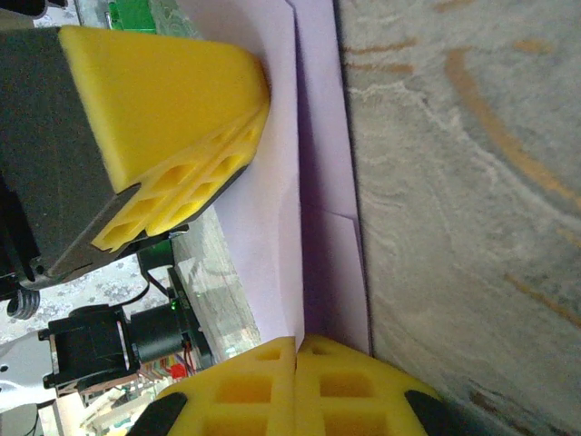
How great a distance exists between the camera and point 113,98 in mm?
72

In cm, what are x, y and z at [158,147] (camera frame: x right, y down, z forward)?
(-2.8, -1.5, 7.5)

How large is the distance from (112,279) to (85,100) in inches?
27.94

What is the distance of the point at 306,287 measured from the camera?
3.80 inches

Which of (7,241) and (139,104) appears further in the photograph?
(7,241)

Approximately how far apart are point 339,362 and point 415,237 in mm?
33

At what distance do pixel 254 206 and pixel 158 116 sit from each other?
0.049 meters

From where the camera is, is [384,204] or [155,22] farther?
[155,22]

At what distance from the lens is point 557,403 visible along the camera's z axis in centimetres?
4.3

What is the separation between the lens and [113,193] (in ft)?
0.243

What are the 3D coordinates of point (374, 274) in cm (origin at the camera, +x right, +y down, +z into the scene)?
(1.7, 1.1, 7.2)

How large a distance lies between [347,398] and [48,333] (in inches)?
16.06

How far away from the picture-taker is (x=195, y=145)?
0.079 m

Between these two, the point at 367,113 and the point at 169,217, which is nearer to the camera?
the point at 367,113

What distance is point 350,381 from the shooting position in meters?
0.072

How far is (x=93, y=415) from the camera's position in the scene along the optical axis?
1.191 meters

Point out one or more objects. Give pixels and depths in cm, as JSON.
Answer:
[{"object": "sheet", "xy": [300, 163], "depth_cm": 8.4}]

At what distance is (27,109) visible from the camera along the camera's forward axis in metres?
0.078
